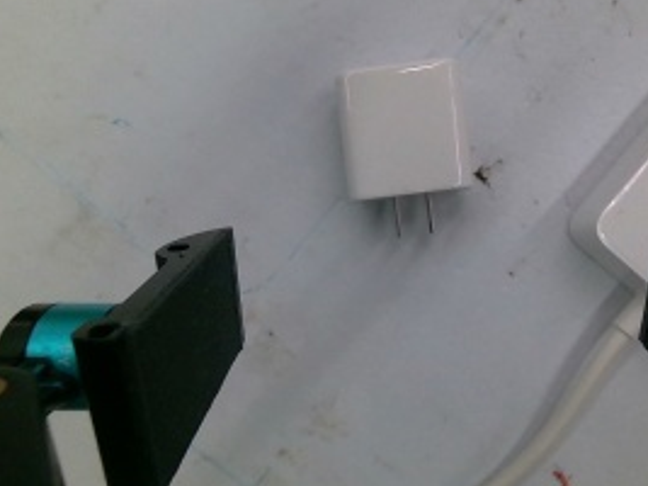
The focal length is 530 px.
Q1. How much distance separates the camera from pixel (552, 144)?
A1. 20.8 centimetres

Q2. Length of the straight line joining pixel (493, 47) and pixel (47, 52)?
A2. 18.3 centimetres

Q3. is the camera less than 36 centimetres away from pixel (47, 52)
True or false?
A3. true

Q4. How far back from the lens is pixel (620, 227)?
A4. 17.8 centimetres

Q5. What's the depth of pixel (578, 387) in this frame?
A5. 19.7 centimetres

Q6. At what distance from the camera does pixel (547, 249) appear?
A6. 20.9 centimetres

